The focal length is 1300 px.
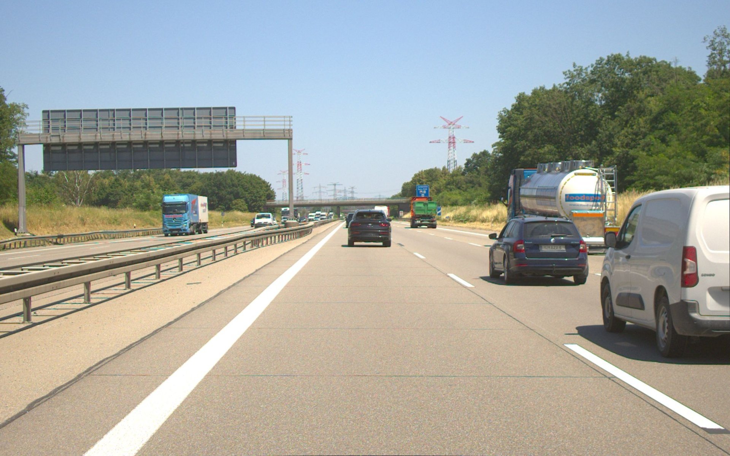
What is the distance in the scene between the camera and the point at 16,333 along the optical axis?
16529 millimetres

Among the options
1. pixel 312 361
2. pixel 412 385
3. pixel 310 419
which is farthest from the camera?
pixel 312 361

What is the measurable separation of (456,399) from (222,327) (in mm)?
7065

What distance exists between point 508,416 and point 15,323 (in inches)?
397

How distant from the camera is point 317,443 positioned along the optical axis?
28.5 feet

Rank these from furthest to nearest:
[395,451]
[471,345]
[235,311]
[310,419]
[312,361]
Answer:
1. [235,311]
2. [471,345]
3. [312,361]
4. [310,419]
5. [395,451]

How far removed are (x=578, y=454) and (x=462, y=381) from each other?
11.2ft

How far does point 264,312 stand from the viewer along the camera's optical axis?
19.8 metres

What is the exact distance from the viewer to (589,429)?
30.8 ft

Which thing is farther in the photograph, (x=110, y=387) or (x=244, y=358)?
(x=244, y=358)

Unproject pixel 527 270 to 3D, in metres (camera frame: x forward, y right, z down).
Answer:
(26.71, 3.38, 0.97)

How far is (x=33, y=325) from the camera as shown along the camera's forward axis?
1756 centimetres

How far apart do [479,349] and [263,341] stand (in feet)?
8.61

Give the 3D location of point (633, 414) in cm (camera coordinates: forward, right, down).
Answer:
(1008, 209, 147)

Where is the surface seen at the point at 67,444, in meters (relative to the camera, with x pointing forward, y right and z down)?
(8.67, -1.96, 1.46)

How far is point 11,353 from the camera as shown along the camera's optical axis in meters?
14.2

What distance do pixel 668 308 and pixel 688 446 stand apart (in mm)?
5180

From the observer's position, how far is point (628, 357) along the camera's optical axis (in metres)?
14.1

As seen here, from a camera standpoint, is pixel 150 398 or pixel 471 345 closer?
pixel 150 398

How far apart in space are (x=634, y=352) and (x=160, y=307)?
8676 mm

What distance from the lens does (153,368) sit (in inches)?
504

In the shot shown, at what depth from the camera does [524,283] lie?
26.8 meters

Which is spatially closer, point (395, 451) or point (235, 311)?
point (395, 451)
